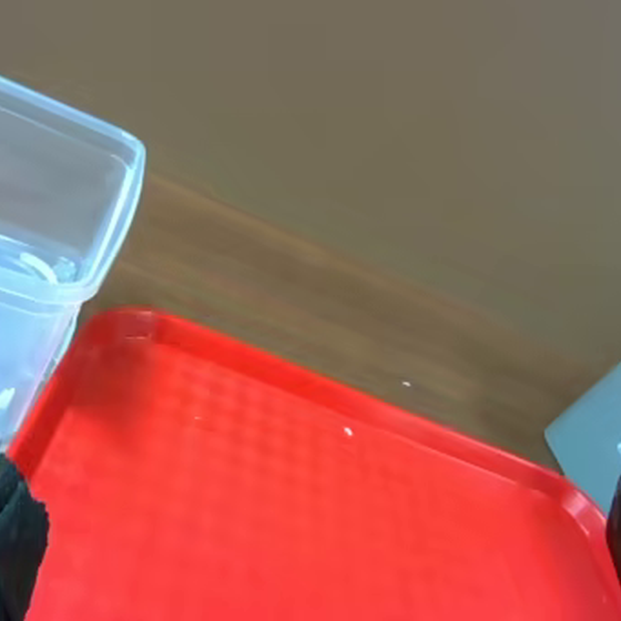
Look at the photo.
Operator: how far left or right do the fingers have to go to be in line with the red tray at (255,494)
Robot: 39 millimeters to the left.
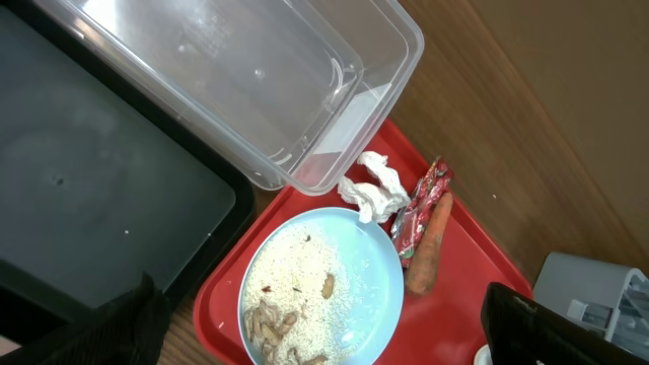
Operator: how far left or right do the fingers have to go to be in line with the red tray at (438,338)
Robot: 144 millimeters to the right.
